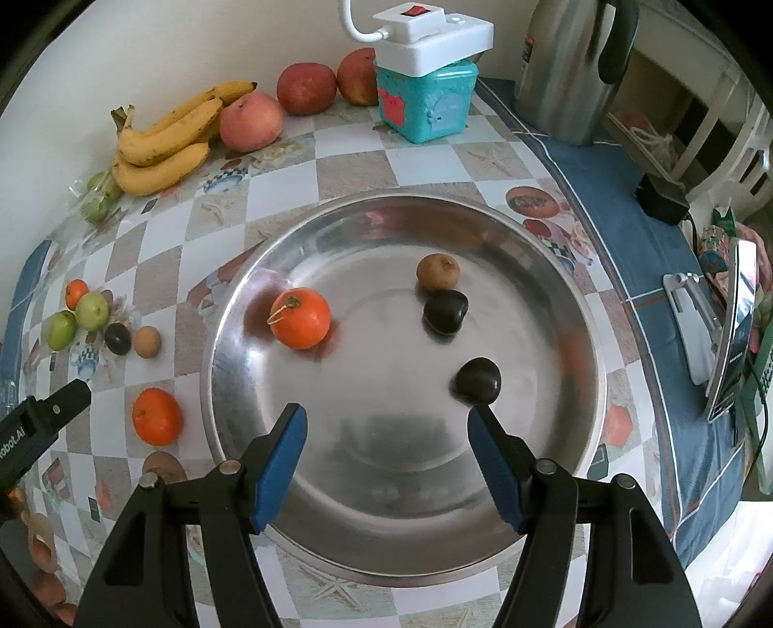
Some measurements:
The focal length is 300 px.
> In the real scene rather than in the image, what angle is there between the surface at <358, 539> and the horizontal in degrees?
57 degrees
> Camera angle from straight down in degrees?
23 degrees
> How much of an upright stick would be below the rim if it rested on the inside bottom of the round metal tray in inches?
1.2 inches
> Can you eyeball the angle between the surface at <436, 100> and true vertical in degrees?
4 degrees
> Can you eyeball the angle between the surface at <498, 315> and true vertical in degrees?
86 degrees
